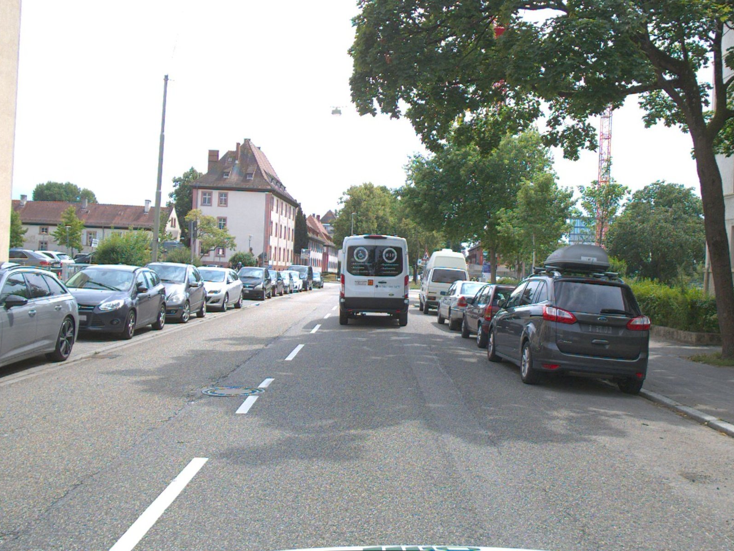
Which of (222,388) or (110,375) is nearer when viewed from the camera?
(222,388)

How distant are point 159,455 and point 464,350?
997cm

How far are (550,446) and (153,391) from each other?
5008mm

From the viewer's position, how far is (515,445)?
22.3 ft

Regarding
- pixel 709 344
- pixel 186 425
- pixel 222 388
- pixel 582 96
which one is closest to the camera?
pixel 186 425

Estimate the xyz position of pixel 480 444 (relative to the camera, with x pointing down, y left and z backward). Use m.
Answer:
(1.43, -1.01, -6.55)

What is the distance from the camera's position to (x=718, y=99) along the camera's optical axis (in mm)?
17233

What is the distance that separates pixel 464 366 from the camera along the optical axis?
41.7ft

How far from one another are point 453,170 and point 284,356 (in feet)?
105

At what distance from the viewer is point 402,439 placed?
22.5 feet

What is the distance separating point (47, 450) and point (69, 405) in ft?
7.15

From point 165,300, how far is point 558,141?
11.0 metres

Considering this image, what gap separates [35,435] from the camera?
679cm

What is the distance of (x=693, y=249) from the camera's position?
182ft

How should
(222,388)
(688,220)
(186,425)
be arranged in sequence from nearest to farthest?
(186,425) < (222,388) < (688,220)

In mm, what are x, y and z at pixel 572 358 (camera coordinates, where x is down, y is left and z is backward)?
(1134, -2944, -10556)

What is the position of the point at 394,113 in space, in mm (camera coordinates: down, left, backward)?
(-3489, -626, -16747)

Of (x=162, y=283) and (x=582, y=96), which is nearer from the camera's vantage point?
(x=582, y=96)

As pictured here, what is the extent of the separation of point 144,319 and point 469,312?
25.7 ft

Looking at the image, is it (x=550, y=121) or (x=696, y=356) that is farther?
(x=550, y=121)

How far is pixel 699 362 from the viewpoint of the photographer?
586 inches

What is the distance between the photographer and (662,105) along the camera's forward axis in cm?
1975

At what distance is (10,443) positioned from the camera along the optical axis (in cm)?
653
